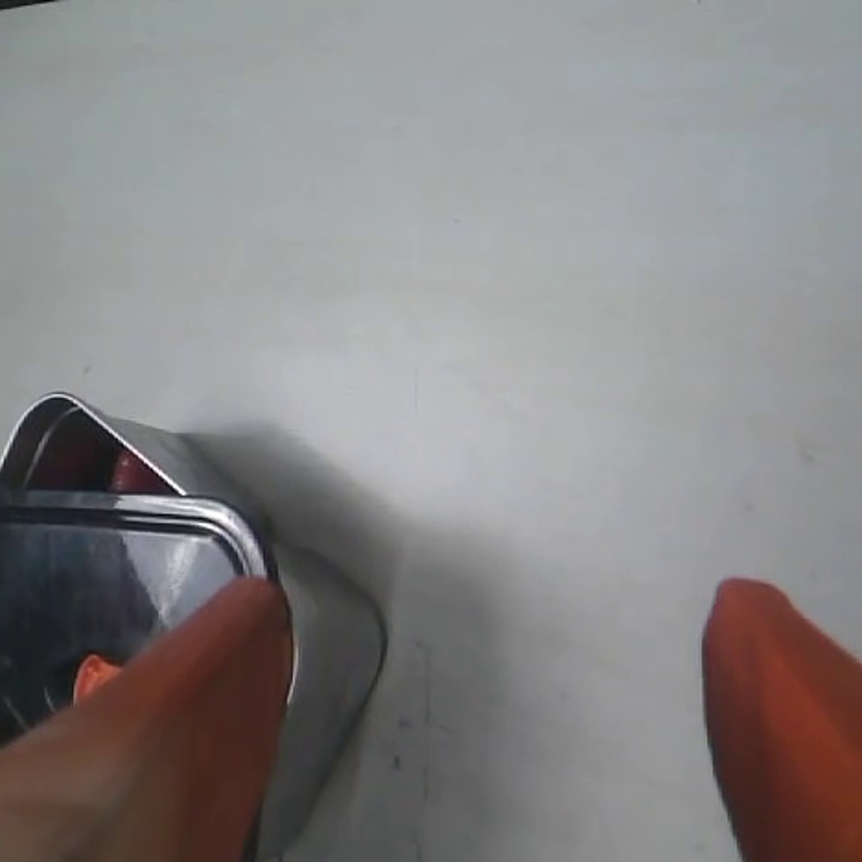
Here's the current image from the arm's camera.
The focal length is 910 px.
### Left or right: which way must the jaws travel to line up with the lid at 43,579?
left

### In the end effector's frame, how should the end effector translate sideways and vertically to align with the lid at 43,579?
left 19.3 cm, then down 13.3 cm

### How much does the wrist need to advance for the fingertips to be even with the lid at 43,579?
about 23.9 cm

